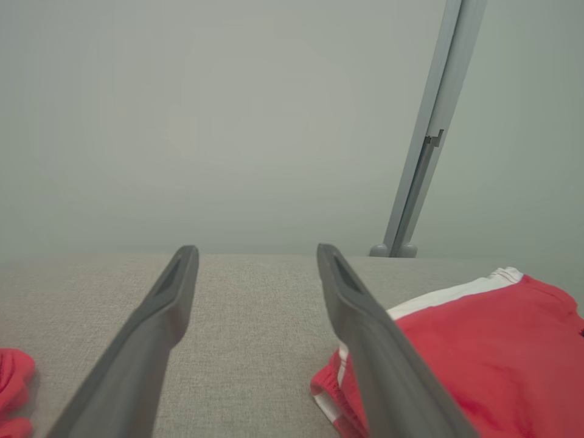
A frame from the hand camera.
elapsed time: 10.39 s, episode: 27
Tell me the distance between the camera and the spot located at <481, 353>. (Unit: cm) ~22.7 cm
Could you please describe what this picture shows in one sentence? Two grey gripper fingers reach out over a grey, fabric-like surface with a red and white cloth item on the right, another bit of red fabric at the left edge, and a pale wall and a leaning metal pole behind.
Give me the range from the camera to the spot located at <420, 158>. (Unit: cm) ~66.7 cm
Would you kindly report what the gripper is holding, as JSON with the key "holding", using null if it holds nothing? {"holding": null}
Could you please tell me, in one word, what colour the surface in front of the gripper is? Grey
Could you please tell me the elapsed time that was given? 10.39 s
